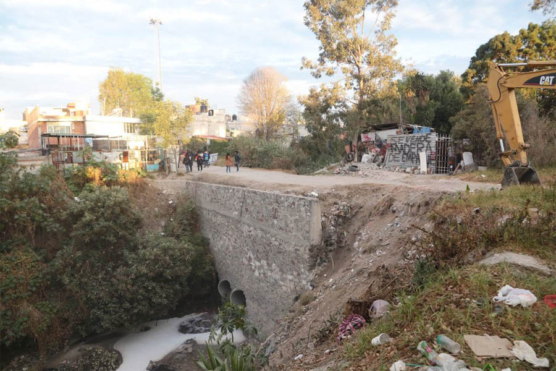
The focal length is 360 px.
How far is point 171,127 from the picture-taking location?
18.5m

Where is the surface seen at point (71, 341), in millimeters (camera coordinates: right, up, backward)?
(-6576, -4979, -11375)

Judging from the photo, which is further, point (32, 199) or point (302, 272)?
point (32, 199)

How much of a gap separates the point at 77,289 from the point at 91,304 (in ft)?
2.09

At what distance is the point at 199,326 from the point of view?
12.1m

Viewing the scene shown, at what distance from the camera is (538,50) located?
19141 mm

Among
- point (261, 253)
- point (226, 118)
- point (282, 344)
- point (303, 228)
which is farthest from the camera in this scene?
point (226, 118)

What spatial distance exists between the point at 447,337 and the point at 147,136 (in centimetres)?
1956

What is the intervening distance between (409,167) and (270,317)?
971 cm

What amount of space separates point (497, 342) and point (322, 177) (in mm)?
13175

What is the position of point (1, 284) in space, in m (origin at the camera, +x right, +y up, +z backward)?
(-8.02, -2.88, -10.34)

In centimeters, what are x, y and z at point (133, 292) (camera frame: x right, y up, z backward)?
(-446, -331, -1102)

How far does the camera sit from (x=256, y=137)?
97.7 feet

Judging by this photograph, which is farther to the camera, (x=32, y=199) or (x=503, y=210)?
(x=32, y=199)

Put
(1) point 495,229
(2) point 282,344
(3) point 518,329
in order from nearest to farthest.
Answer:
(3) point 518,329 < (1) point 495,229 < (2) point 282,344

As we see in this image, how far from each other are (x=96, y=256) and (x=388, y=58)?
53.5ft

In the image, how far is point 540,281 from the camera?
11.0ft

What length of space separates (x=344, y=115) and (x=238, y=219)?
39.9 feet

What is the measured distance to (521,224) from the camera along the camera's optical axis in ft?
13.9

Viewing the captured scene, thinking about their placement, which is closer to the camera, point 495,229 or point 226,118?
point 495,229

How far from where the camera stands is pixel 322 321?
224 inches

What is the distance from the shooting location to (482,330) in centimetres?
288

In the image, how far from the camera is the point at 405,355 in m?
2.85
